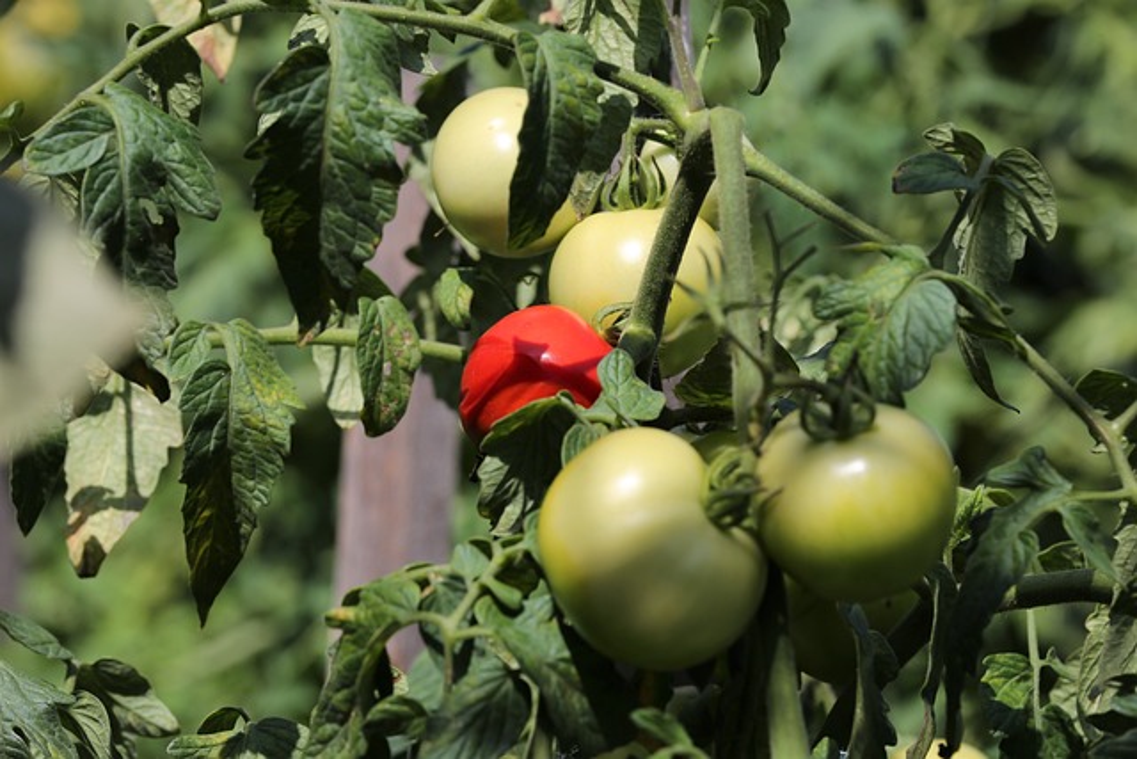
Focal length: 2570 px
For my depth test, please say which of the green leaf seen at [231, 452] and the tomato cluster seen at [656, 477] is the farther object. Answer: the green leaf
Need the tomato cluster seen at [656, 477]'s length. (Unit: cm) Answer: ~18.5 centimeters
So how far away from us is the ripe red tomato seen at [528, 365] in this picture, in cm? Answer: ~89.4 centimeters
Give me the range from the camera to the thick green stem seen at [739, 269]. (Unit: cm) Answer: ~74.4 centimeters
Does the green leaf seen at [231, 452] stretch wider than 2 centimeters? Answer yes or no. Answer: yes
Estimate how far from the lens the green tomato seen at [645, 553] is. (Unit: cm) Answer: ~70.8 centimeters
